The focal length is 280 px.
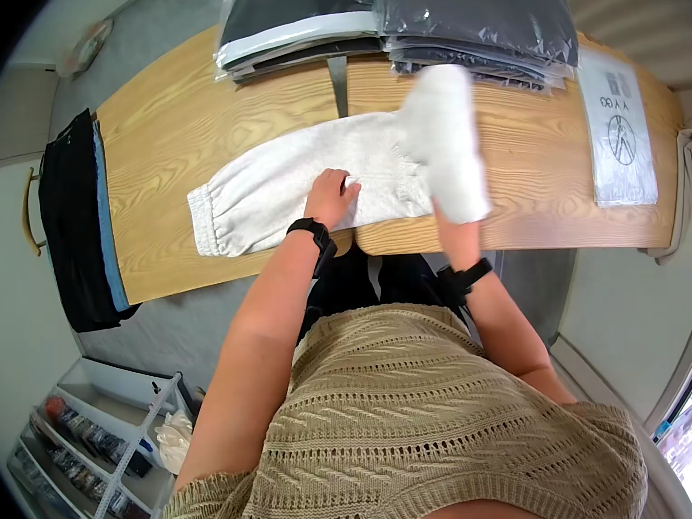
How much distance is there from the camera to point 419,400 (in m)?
0.195

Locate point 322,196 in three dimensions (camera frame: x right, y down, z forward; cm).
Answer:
(-3.8, -10.0, 43.6)

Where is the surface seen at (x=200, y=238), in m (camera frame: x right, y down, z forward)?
(-0.286, -0.043, 0.494)

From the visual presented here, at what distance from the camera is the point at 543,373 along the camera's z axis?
0.273 m

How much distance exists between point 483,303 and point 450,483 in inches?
10.42

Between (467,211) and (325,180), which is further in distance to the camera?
(325,180)

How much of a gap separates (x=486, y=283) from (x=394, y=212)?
8.06 inches

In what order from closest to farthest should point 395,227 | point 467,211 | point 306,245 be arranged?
point 467,211
point 306,245
point 395,227

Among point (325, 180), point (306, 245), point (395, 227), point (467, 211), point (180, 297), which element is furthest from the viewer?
point (180, 297)

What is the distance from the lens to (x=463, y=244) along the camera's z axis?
353 millimetres

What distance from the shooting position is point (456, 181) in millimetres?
289

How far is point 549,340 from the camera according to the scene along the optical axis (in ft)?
4.430

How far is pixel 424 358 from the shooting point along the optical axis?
10.04 inches

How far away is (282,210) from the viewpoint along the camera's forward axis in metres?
0.500

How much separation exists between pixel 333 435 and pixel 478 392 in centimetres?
12.4

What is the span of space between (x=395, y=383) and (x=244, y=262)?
441 mm

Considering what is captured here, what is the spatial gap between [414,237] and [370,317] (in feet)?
0.673

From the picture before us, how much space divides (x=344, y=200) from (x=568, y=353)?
1.386m

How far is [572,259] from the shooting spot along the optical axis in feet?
3.742

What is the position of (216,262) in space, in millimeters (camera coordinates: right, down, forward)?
(-287, 4, 572)

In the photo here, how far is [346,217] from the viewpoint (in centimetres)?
48.7

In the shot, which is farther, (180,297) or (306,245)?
(180,297)

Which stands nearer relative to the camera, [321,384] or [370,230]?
[321,384]
